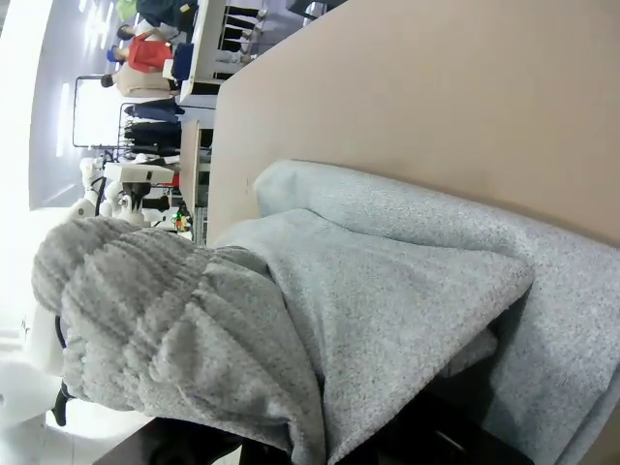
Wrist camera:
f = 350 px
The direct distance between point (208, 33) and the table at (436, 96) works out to 1.66 meters.
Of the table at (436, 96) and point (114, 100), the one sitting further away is point (114, 100).
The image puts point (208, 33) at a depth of 1.41 meters.
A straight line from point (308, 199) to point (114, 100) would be 4.49 meters long.
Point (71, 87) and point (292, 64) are 5.52 meters apart.
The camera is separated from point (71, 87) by 3.99 meters.
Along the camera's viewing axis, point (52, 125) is 3.56 meters out.
